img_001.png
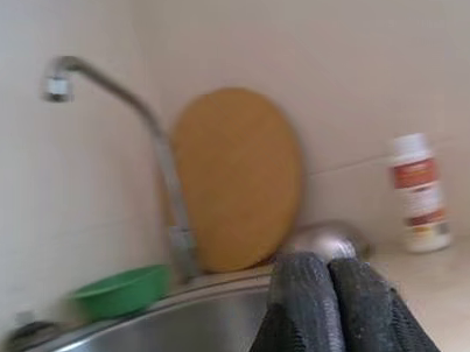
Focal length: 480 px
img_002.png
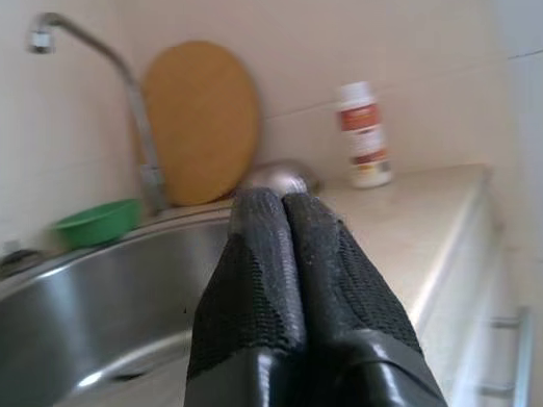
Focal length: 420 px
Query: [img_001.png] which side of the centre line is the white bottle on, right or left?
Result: right
